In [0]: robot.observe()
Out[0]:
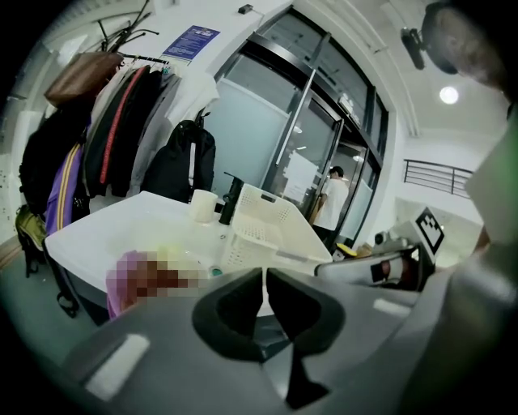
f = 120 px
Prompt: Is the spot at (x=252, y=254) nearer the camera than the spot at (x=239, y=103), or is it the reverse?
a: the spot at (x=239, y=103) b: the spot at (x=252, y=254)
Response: b: the spot at (x=252, y=254)

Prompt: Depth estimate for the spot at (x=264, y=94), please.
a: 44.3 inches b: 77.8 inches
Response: a: 44.3 inches

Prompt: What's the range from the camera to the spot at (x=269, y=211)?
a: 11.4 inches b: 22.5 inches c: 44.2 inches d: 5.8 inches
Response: b: 22.5 inches

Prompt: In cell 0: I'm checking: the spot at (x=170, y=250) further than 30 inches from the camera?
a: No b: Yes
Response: a: No

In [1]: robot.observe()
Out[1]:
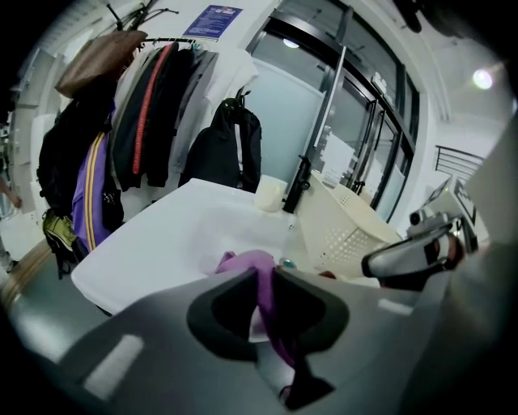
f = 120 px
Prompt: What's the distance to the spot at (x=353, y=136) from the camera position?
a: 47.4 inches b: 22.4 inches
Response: a: 47.4 inches

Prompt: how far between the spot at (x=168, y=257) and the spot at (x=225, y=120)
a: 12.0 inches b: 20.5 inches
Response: b: 20.5 inches

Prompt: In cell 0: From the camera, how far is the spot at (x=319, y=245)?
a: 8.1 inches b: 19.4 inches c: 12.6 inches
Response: c: 12.6 inches

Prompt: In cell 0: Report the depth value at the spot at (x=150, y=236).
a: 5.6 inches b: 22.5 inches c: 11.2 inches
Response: c: 11.2 inches

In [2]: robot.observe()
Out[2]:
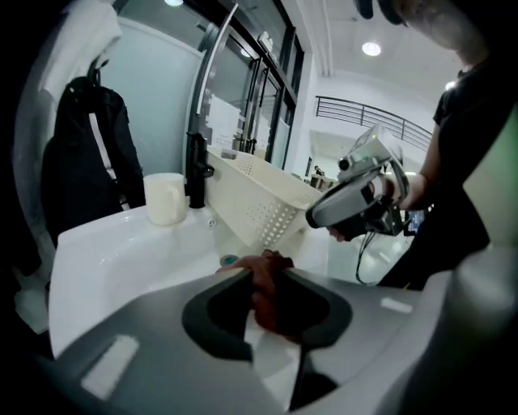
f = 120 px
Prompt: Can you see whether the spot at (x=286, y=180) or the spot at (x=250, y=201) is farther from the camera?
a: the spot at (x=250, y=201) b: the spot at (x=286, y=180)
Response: b: the spot at (x=286, y=180)

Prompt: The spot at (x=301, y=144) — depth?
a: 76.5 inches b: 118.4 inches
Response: b: 118.4 inches

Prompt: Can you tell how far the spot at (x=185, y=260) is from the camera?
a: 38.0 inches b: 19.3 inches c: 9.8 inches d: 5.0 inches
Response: c: 9.8 inches

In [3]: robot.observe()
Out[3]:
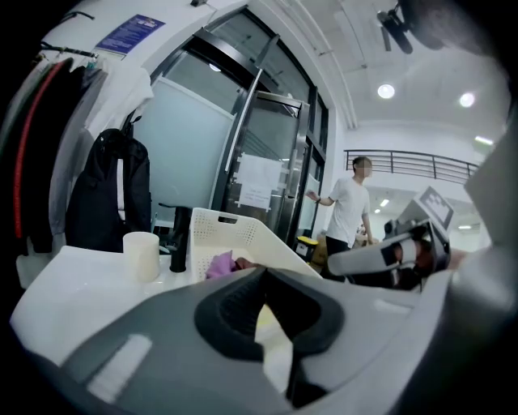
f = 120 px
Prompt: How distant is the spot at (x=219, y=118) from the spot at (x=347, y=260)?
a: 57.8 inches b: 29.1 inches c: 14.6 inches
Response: a: 57.8 inches

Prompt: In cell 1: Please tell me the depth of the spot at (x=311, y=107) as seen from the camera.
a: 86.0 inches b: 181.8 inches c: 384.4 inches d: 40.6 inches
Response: d: 40.6 inches

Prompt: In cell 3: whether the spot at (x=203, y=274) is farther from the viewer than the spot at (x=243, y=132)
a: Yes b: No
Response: b: No

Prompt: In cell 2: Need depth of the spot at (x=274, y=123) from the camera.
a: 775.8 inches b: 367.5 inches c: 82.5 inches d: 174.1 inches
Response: c: 82.5 inches

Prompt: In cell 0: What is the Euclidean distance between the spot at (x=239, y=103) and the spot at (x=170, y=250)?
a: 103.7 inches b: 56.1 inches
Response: b: 56.1 inches

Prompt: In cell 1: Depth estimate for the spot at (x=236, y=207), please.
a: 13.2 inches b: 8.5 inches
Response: a: 13.2 inches

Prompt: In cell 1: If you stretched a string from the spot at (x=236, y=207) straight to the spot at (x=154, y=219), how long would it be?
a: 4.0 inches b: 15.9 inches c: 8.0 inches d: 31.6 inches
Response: c: 8.0 inches

